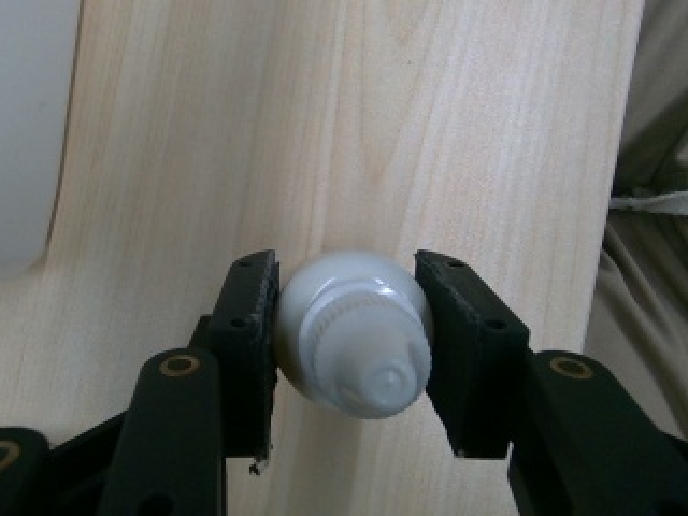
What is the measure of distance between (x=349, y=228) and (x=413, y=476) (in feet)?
0.249

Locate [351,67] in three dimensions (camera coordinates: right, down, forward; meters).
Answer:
(0.002, -0.056, 0.137)

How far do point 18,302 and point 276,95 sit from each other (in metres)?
0.098

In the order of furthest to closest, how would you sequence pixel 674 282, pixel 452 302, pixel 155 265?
1. pixel 674 282
2. pixel 155 265
3. pixel 452 302

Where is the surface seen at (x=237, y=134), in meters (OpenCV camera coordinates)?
(-0.031, -0.036, 0.135)

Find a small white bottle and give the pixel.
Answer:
[351,342]

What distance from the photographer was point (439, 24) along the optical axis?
0.139m

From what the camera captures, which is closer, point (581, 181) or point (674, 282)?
point (581, 181)

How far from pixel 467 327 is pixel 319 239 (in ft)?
0.208

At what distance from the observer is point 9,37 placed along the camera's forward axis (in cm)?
9.8

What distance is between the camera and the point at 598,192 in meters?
0.143

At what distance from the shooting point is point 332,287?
0.089 m

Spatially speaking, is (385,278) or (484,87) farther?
(484,87)

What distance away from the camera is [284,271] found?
13.6 cm

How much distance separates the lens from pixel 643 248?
27.1cm

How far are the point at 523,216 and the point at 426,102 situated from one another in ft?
0.144

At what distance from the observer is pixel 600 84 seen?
0.143m

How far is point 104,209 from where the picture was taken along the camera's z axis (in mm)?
132
